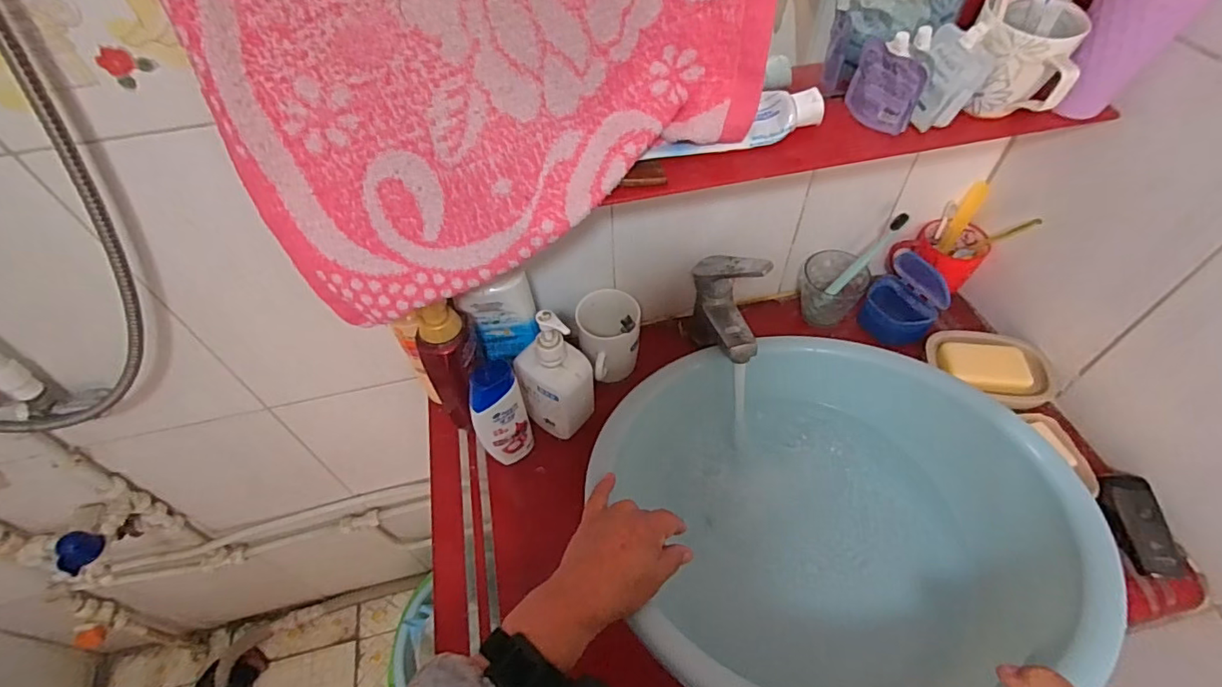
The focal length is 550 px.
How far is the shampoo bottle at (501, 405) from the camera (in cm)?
62.3
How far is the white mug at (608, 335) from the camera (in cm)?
71.5
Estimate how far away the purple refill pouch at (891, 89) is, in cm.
52.5
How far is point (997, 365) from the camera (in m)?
0.70
